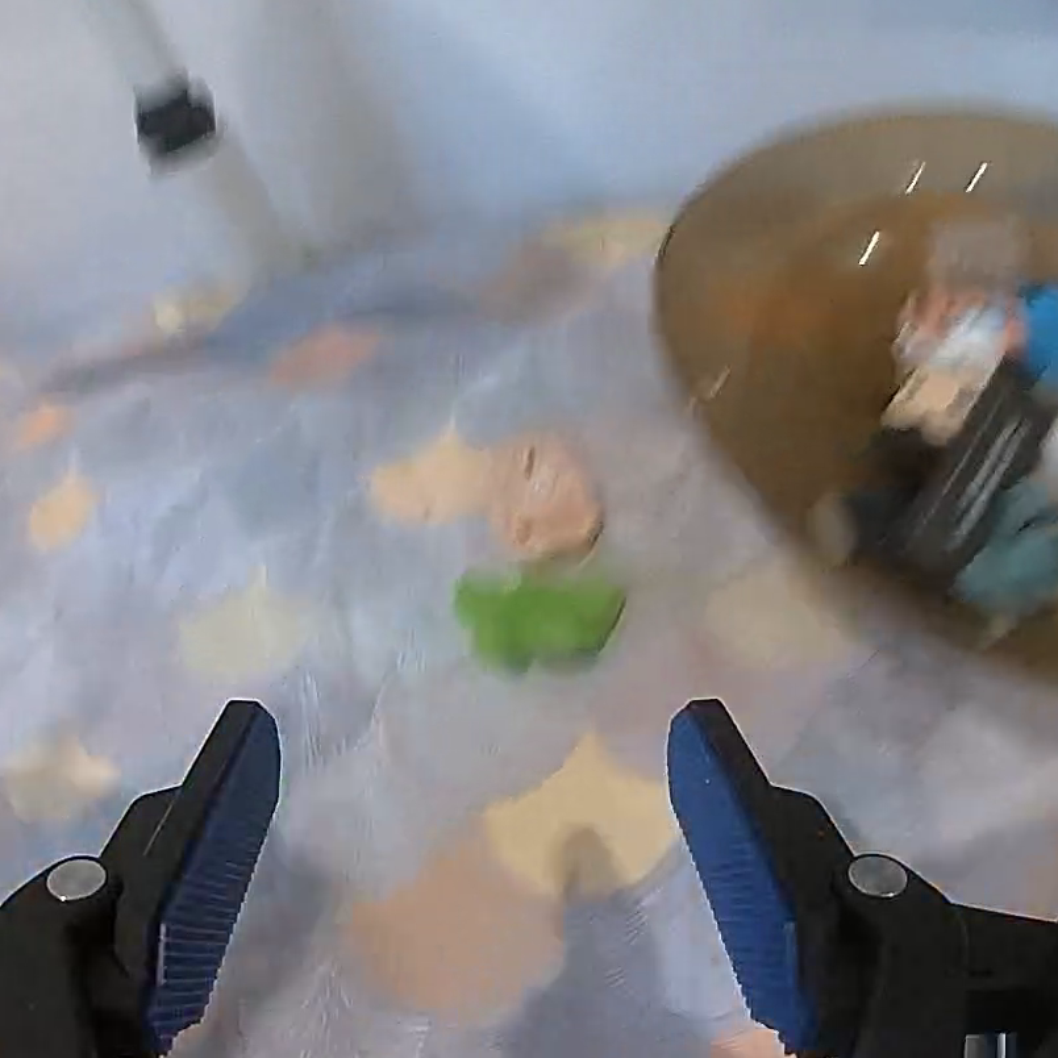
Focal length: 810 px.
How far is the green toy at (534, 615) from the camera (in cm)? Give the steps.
True span ≈ 5.0 cm
Edge pixels: (460, 626), (624, 604)
Span in pixels = √((624 − 460)² + (626 − 604)²) = 165 px
Depth = focal length × true span / span in pixels = 810 × 5.0 / 165 = 24.5 cm
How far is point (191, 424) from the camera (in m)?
0.34
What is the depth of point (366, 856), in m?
0.21
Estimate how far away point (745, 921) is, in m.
0.08
